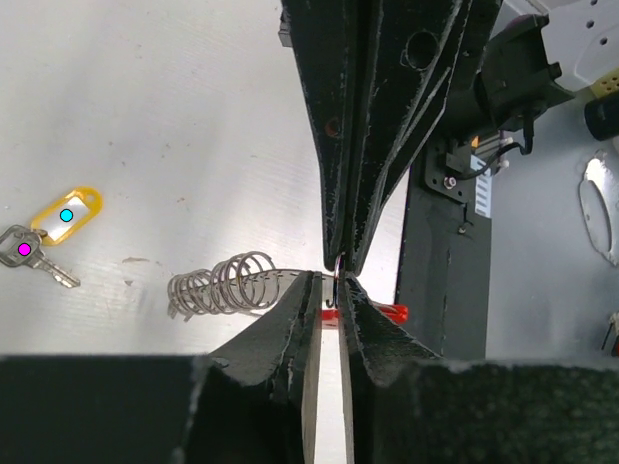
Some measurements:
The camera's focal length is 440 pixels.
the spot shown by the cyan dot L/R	left
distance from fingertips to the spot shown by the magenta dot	22.8 cm
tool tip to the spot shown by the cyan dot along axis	10.8 cm
